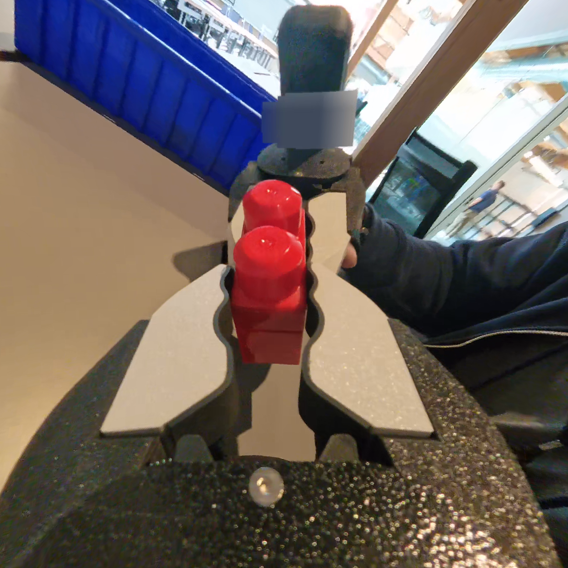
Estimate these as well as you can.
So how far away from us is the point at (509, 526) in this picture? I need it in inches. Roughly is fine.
Looks like 2 inches.
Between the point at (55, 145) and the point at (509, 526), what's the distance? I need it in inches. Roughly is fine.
~14 inches
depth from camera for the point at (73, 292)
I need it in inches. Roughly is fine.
Its depth is about 7 inches.
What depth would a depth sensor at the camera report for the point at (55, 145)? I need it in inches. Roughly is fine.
About 10 inches.
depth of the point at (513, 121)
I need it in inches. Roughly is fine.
Maybe 124 inches.
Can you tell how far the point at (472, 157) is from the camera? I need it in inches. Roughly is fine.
That's 126 inches.
